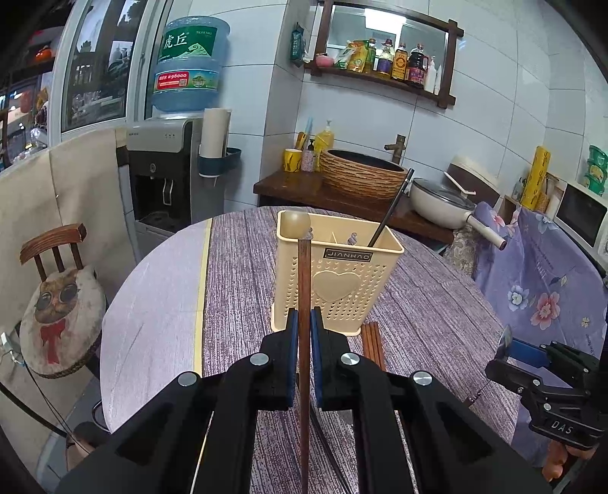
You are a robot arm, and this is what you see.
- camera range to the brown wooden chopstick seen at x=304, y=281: 11.5 centimeters
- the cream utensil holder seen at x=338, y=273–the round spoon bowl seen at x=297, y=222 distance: 8.0 centimeters
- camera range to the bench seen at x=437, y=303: 41.2 centimeters
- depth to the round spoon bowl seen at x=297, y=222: 28.3 centimeters
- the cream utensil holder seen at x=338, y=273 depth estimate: 25.4 centimeters
